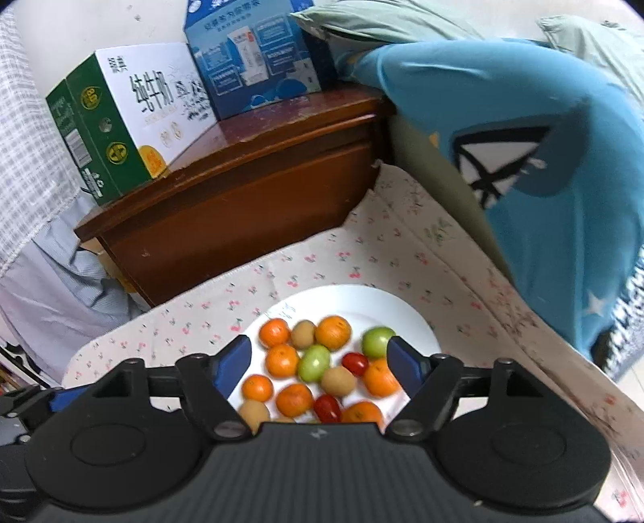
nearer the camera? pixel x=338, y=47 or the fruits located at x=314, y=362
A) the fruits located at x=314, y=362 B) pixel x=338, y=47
A
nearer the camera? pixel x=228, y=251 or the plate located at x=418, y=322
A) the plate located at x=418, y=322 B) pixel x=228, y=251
A
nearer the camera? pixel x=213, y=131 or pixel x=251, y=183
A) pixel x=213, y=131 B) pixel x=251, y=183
B
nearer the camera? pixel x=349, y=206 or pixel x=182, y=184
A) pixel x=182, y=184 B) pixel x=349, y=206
A
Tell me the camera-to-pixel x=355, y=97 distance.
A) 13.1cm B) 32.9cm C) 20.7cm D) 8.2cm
B
